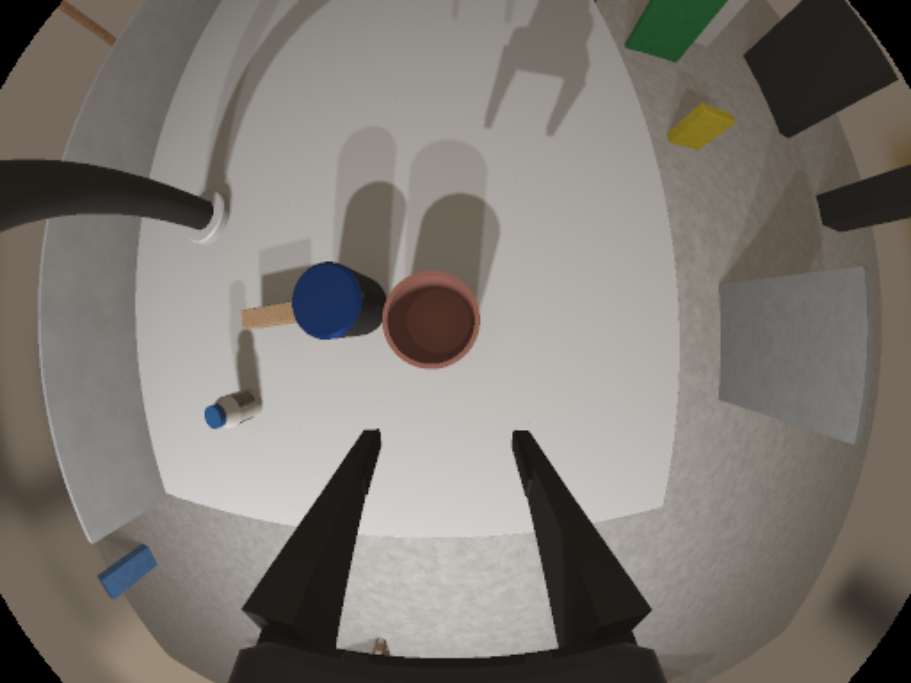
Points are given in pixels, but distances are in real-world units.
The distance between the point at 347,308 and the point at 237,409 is 22 centimeters.
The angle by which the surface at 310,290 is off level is 0°.
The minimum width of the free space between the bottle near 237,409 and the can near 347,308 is 16 centimeters.
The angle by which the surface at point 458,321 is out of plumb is 90°.
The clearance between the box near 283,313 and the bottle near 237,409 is 9 centimeters.
